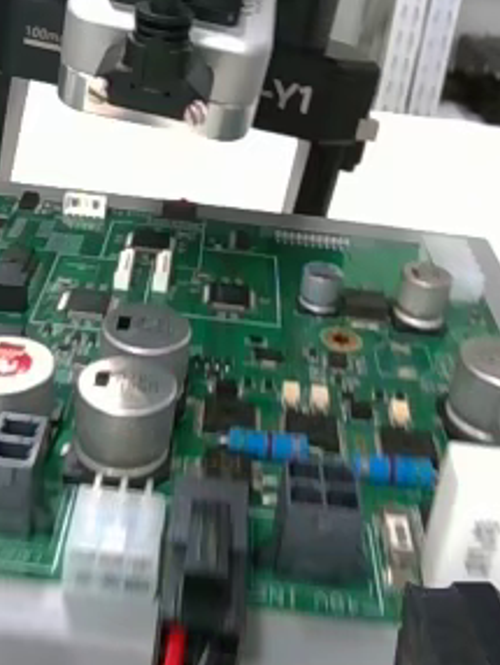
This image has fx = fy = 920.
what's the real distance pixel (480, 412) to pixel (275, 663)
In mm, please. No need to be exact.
72mm
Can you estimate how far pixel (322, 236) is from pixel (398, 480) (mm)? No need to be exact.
105mm
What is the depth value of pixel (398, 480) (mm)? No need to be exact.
180mm
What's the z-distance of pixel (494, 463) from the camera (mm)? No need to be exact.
147mm
